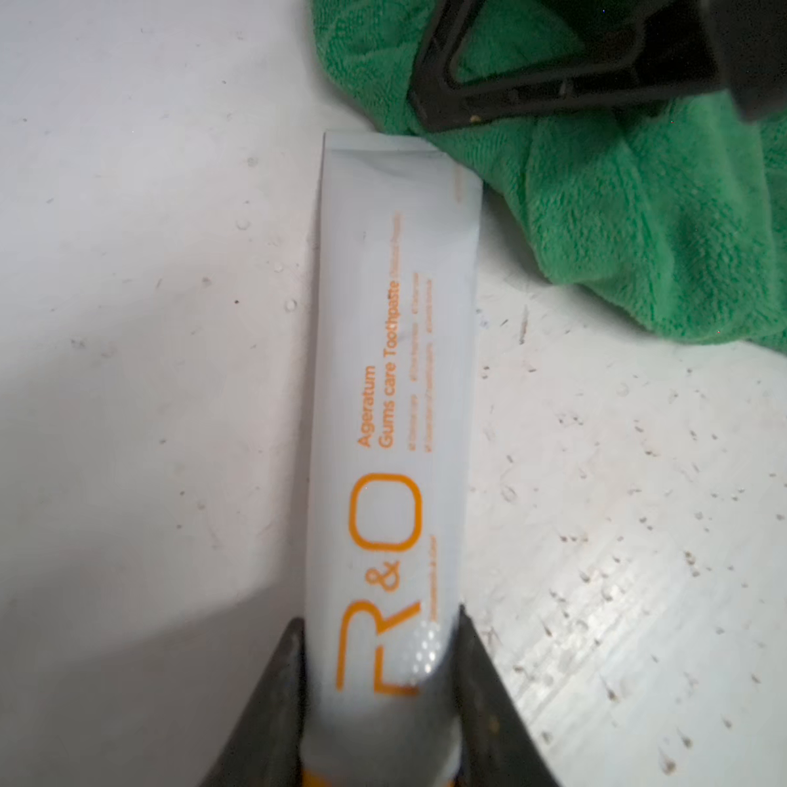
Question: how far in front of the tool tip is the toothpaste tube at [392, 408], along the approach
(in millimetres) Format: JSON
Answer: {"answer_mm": 28}

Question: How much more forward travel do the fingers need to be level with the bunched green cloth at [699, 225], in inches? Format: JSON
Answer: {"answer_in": 2.0}

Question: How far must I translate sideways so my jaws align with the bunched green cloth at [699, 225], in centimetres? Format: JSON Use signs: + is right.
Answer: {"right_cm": 8.1}

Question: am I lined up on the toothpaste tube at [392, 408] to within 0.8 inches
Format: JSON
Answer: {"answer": false}

